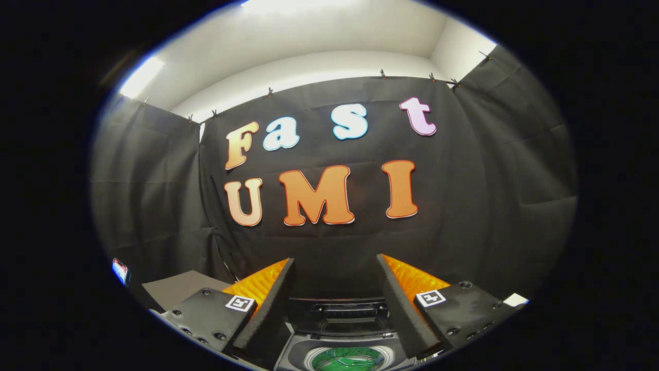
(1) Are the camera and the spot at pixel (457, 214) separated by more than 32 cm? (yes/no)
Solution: Yes.
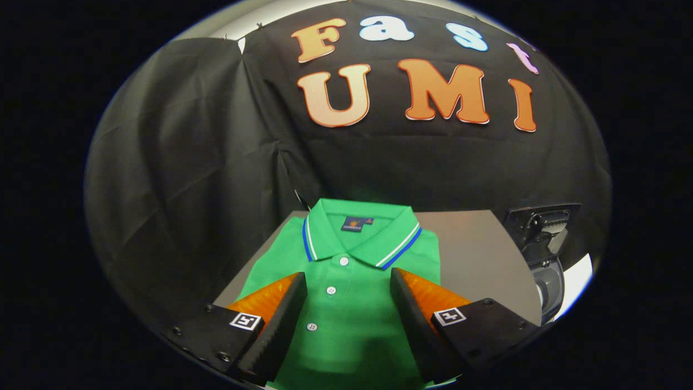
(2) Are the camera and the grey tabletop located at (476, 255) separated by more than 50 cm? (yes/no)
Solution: No.
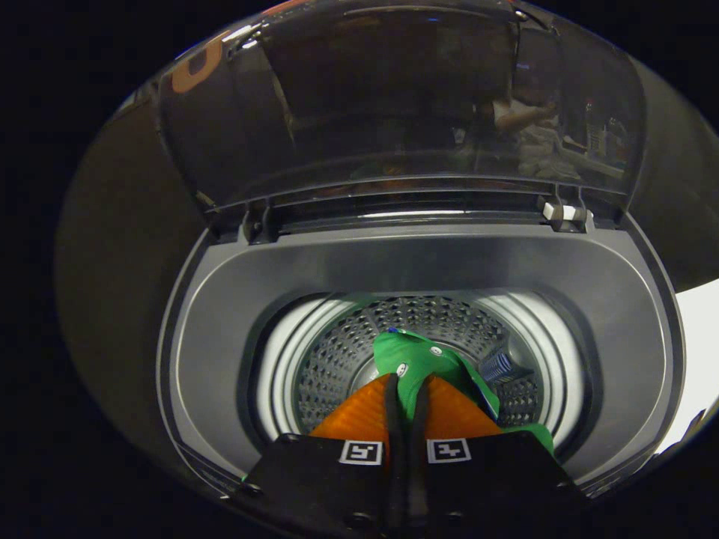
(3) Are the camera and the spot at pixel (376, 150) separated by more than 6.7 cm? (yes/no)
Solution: Yes.
